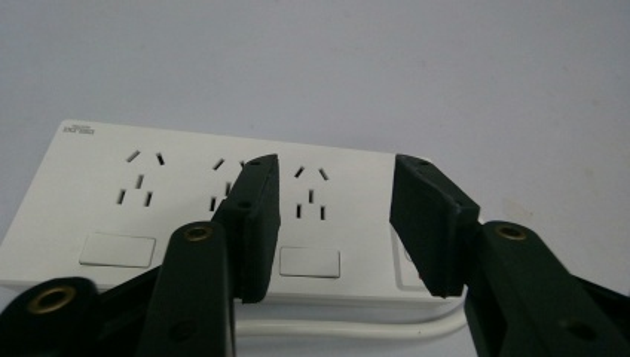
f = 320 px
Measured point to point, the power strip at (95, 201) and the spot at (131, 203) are 16 mm apart.
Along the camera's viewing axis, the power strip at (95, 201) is 155 mm out.
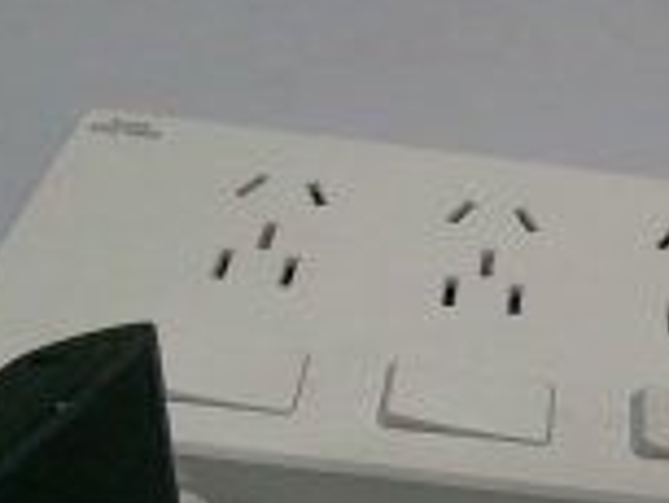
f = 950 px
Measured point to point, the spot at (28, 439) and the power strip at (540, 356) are 112 mm apart.
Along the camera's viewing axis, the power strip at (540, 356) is 173 mm out.
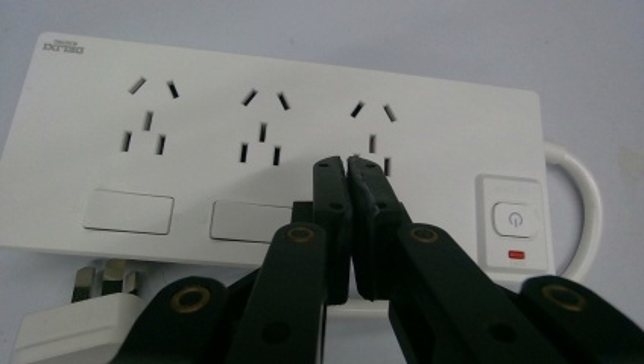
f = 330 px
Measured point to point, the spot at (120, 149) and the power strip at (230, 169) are 41 mm apart.
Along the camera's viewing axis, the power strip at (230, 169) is 126 mm out.
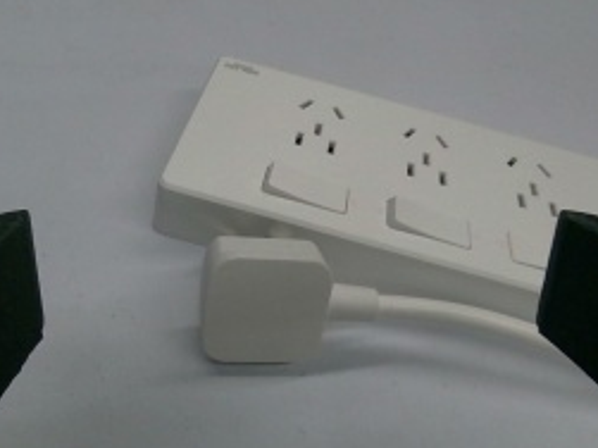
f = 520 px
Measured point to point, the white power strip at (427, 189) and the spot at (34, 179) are 148 mm apart.
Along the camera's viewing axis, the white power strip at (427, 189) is 197 mm out.
